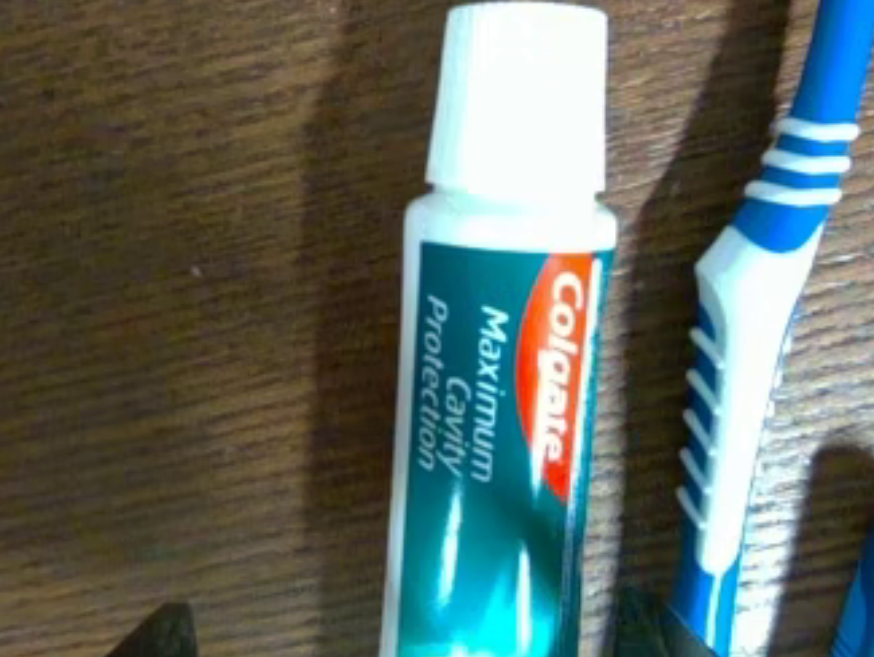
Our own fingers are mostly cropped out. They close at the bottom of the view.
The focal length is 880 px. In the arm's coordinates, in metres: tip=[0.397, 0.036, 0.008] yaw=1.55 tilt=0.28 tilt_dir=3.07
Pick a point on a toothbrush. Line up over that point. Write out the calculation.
Toothbrush: at (762, 251)
Spot straight below the gripper: (372, 635)
Offset right in the picture ≈ 0.042 m
Offset up in the picture ≈ 0.043 m
Picture right, in the arm's axes = (cos(yaw), sin(yaw)) = (cos(1.55), sin(1.55)) = (0.021, 1.000)
Picture up, in the arm's axes = (-sin(yaw), cos(yaw)) = (-1.000, 0.021)
Move = offset right · picture right + offset up · picture up = 0.042 · (0.021, 1.000) + 0.043 · (-1.000, 0.021) = (-0.042, 0.043) m
Target = tip + move = (0.397, 0.036) + (-0.042, 0.043) = (0.355, 0.079) m
Distance to move = √((-0.042)² + 0.043²) = 0.060 m
Lined up already (within 0.02 m)? 0.060 ≥ 0.02, so no
